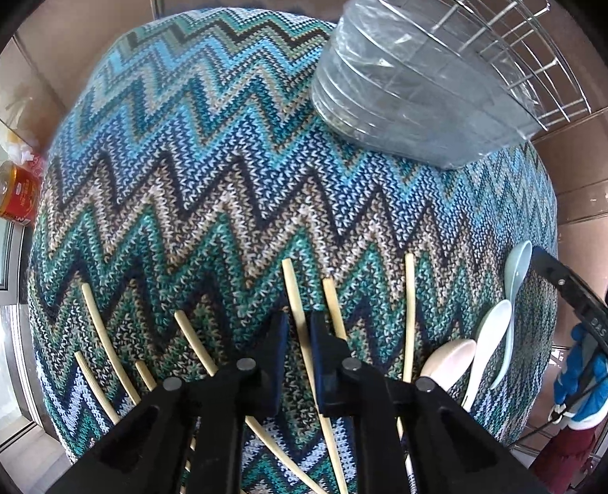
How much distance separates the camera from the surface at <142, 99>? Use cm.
Roughly 10.8 centimeters

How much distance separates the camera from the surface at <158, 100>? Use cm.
Roughly 11.1 centimeters

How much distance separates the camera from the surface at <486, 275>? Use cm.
Roughly 16.0 centimeters

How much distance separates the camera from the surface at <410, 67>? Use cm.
Roughly 7.0 centimeters

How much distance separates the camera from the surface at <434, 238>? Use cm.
Roughly 14.7 centimeters

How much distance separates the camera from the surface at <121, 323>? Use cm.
Roughly 9.6 centimeters

